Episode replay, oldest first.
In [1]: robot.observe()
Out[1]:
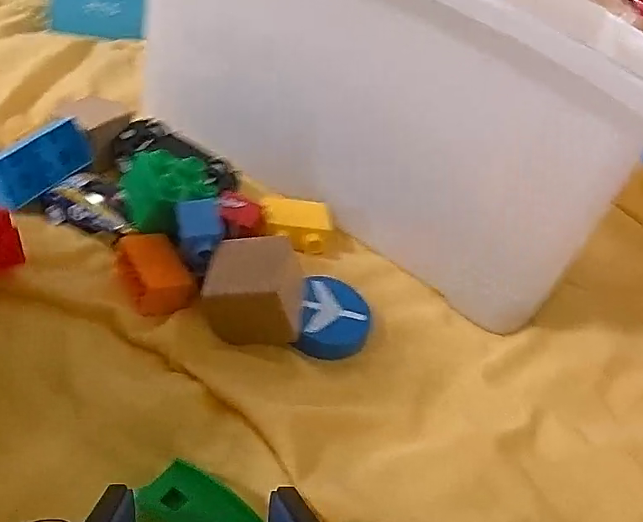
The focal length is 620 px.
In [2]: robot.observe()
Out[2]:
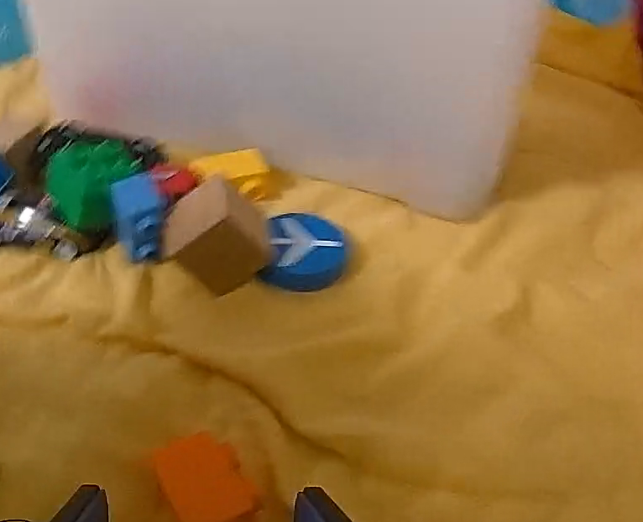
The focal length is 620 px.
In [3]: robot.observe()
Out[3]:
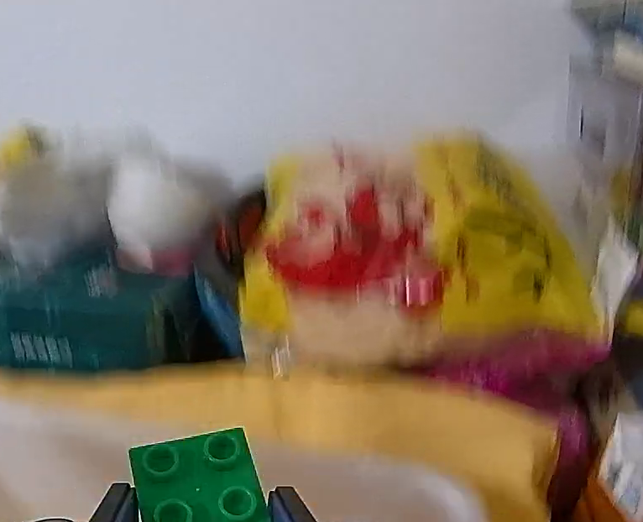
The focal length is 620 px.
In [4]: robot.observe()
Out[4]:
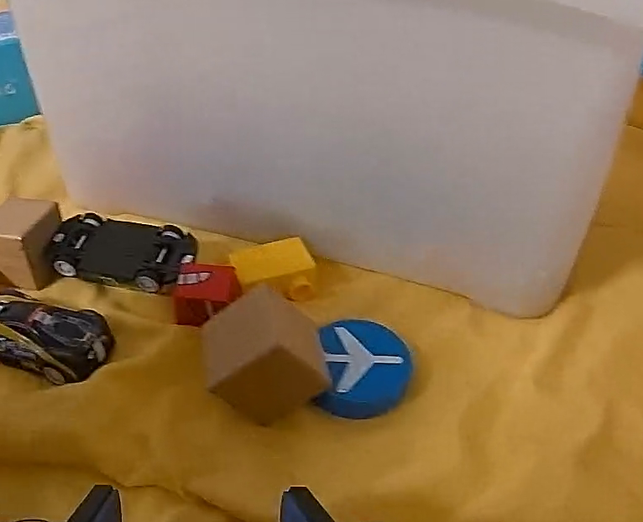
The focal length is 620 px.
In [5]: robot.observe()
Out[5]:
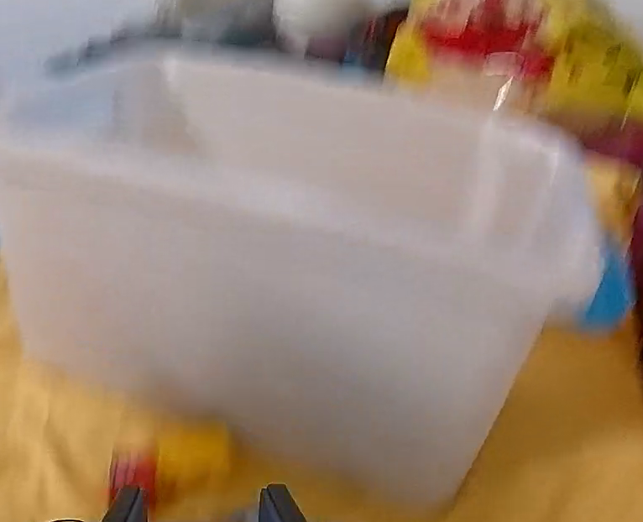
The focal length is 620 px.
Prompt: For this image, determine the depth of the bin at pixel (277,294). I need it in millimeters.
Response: about 224mm

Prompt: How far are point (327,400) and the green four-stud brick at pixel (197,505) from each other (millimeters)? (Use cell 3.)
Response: about 284mm

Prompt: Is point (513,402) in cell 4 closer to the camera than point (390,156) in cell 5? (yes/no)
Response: yes

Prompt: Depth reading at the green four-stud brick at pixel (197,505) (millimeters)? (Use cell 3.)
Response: about 121mm

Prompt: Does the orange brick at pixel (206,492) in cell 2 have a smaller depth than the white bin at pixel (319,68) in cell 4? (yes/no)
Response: yes

